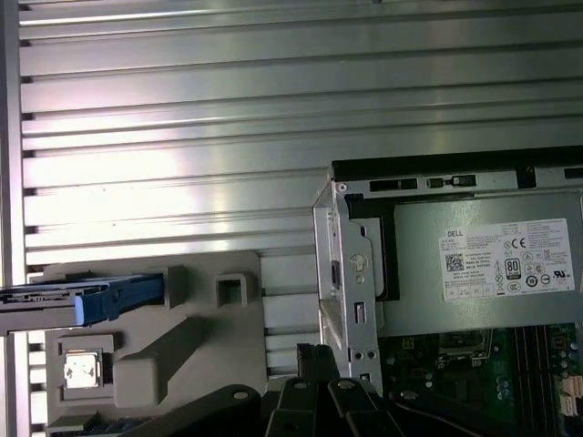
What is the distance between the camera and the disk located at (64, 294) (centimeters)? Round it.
about 21 centimeters

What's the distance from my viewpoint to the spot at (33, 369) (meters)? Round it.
about 0.36 meters

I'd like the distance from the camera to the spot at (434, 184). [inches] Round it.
about 8 inches

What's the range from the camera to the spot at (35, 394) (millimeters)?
about 358 millimeters

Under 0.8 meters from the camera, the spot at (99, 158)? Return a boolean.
true

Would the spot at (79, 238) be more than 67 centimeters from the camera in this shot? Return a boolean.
false

